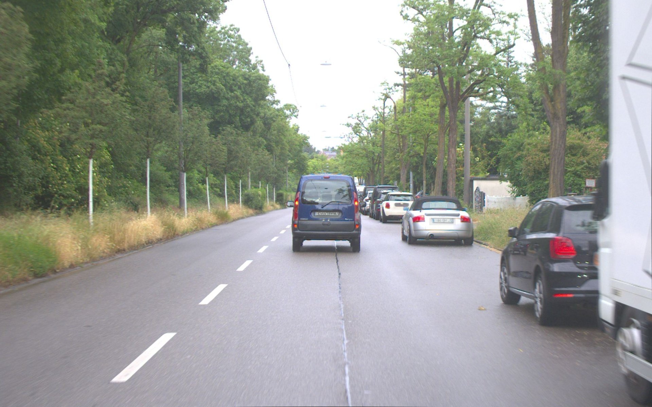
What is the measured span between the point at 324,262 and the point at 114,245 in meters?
5.99

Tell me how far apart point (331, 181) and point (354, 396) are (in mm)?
18010

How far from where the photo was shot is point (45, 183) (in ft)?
157

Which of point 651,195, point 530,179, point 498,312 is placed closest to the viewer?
point 651,195

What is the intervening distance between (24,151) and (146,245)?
51.3 feet

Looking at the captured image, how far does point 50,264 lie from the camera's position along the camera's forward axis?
20248 mm

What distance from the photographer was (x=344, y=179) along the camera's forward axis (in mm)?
26570

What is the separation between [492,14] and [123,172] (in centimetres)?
2278

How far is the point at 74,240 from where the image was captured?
899 inches

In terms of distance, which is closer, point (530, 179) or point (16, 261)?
point (16, 261)

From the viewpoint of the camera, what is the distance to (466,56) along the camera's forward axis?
47965mm

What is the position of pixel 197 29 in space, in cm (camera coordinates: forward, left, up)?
(6834, 741, 992)

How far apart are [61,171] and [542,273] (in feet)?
123

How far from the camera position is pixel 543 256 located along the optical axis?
12705mm

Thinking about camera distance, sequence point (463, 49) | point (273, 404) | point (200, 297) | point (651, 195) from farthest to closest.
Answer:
point (463, 49) > point (200, 297) > point (273, 404) > point (651, 195)

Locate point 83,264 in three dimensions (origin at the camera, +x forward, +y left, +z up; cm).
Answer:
(2275, 470, -127)

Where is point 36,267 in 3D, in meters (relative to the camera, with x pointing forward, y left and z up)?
(19.87, 4.91, -1.15)

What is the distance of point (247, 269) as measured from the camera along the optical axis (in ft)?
68.3

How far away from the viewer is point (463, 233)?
103 feet

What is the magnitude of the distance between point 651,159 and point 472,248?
21.8 m

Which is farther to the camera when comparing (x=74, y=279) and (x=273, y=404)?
(x=74, y=279)

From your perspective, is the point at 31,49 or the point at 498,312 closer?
the point at 498,312

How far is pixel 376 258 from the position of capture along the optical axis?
24358 millimetres
